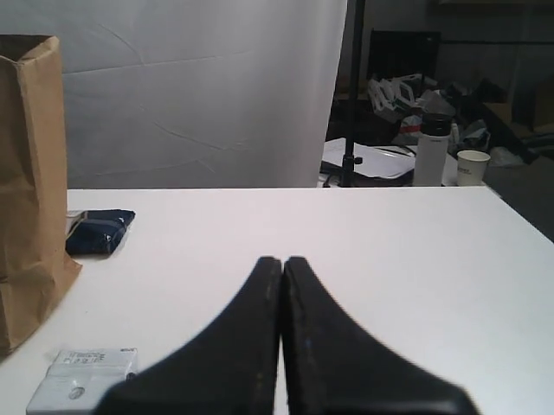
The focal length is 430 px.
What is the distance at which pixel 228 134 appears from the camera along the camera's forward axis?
1031mm

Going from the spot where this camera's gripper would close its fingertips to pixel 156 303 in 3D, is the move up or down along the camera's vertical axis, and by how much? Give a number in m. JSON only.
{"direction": "down", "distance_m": 0.082}

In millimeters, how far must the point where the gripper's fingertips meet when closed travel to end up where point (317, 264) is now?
395

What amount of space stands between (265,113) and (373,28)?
268.7cm

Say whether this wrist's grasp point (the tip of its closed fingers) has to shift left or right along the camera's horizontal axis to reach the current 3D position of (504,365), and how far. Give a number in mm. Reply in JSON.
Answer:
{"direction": "right", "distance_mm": 197}

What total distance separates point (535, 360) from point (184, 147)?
0.83m

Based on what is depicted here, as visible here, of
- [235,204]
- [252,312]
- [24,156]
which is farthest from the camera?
[235,204]

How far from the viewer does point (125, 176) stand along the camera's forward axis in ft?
3.44

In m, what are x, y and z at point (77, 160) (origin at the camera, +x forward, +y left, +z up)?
(1.026, 0.474, 0.073)

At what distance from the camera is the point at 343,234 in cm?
57.3

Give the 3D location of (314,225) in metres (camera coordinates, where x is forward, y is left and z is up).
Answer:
(0.594, -0.054, -0.048)

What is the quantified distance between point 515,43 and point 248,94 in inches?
108.33

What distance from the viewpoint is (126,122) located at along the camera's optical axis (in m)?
1.00

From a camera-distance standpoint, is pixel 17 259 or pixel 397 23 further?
pixel 397 23

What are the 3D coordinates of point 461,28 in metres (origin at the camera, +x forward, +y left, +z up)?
(3.089, -1.332, 1.163)

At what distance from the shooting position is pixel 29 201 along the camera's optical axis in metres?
0.36

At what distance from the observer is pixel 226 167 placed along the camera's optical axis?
3.479 feet

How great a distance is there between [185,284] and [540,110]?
3.38 metres

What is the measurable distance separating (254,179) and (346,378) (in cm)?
101.9

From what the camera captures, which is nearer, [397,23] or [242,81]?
[242,81]

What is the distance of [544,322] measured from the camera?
16.73 inches

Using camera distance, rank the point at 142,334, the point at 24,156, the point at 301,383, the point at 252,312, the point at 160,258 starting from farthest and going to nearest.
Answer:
the point at 160,258 → the point at 142,334 → the point at 24,156 → the point at 252,312 → the point at 301,383

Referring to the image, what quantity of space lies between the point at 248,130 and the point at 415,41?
266.0 cm

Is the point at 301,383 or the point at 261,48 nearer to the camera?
the point at 301,383

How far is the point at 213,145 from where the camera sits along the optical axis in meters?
1.04

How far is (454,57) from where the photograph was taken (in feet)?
10.40

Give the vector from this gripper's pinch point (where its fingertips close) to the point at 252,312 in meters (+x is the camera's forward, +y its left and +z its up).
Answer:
(-0.035, 0.006, 0.010)
